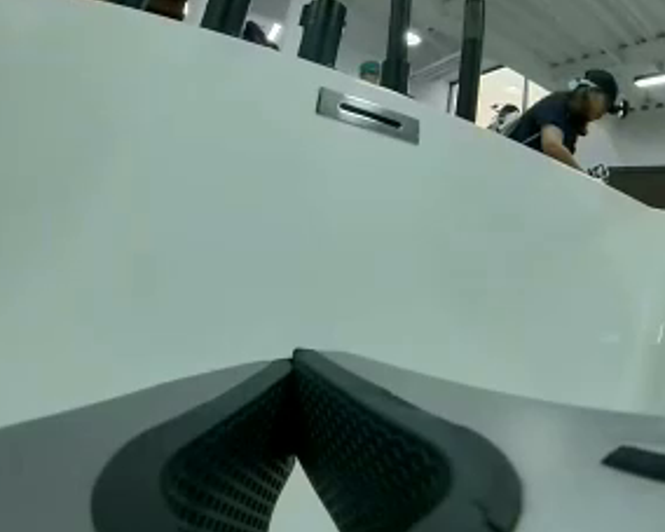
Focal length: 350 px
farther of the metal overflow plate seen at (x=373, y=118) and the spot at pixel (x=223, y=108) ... metal overflow plate seen at (x=373, y=118)
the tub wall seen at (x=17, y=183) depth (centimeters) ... 20.4
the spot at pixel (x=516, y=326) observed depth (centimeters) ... 42.3
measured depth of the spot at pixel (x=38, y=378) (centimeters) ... 22.9
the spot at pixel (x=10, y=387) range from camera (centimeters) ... 22.1
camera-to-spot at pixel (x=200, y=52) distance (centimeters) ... 24.2
